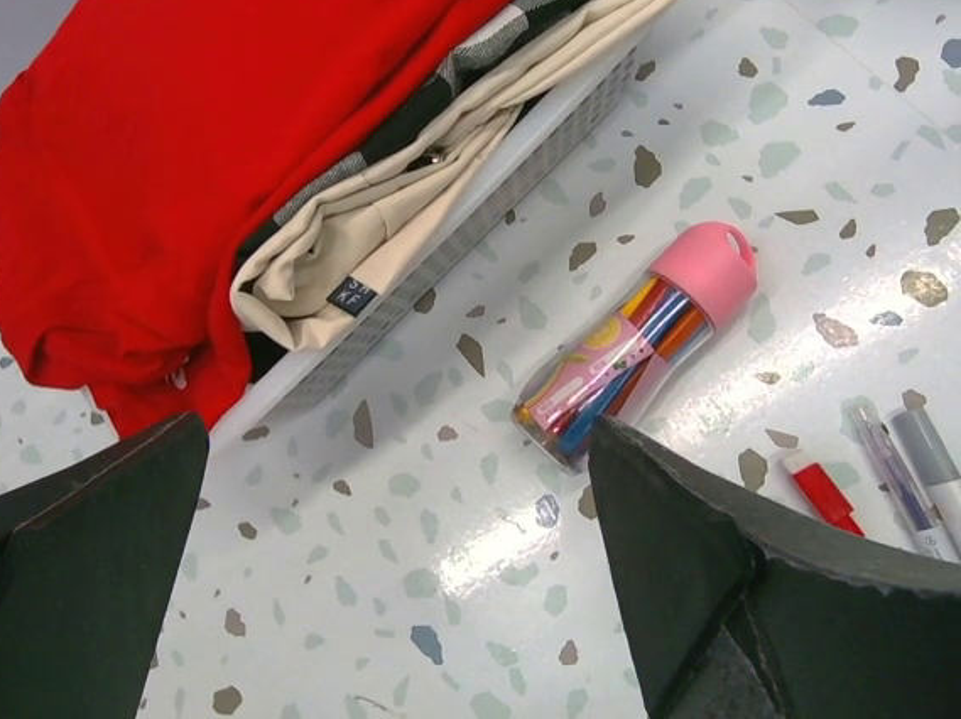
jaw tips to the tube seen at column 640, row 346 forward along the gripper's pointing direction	10.2 cm
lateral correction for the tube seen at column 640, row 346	10.1 cm right
